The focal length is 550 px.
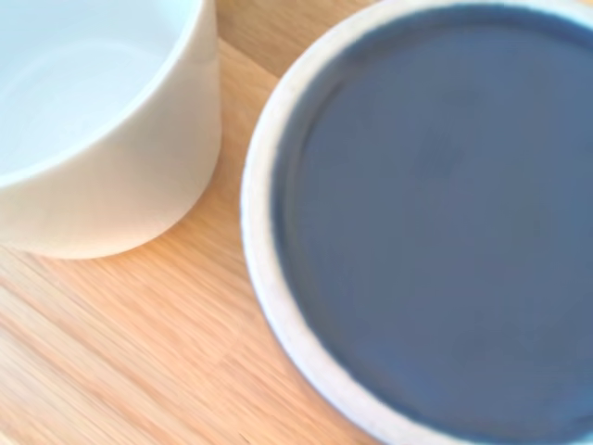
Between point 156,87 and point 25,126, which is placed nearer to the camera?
point 156,87

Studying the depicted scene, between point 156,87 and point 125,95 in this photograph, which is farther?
point 125,95

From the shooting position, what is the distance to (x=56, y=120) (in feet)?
0.63

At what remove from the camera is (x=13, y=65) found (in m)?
0.20

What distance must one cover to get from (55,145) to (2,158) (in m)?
0.02

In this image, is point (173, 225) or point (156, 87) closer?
point (156, 87)

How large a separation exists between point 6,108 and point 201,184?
0.08m

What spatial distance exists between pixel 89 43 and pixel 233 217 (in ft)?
0.27

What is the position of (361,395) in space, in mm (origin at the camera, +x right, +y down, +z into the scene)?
(9, 27, 88)

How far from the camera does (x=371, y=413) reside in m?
0.09

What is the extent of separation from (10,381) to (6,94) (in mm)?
97

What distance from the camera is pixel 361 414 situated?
0.286ft

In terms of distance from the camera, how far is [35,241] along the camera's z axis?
14.1 centimetres

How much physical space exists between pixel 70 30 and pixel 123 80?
2.5cm

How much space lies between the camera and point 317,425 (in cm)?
17.0

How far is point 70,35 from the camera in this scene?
0.649 ft

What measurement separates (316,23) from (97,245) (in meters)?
0.12

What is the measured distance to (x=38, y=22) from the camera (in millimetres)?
192

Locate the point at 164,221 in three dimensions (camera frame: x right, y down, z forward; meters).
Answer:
(-0.043, -0.001, 0.170)

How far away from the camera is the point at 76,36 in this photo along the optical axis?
19.8 centimetres

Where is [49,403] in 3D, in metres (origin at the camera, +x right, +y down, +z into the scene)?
(-0.077, 0.054, 0.170)
